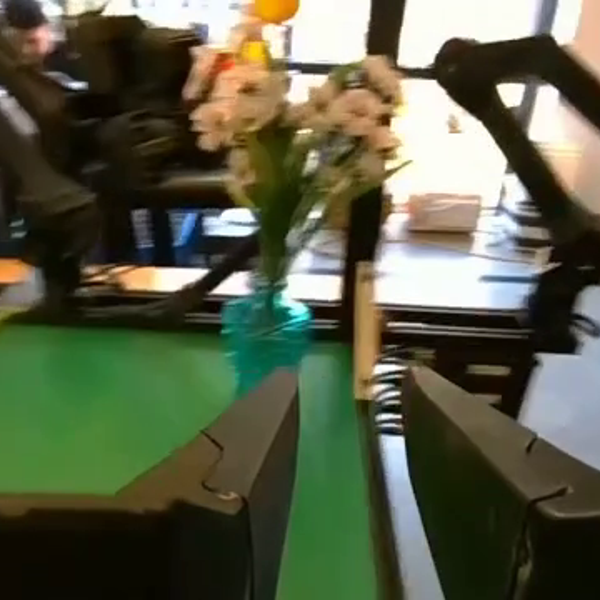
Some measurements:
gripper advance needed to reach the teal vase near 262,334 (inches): 16
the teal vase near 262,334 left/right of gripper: left
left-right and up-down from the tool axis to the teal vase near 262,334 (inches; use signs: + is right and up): (-2, -6)
